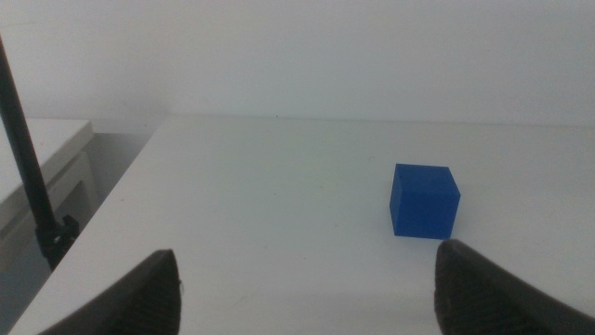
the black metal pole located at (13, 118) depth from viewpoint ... 36.8 cm.
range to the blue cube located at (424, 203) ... 36.8 cm.
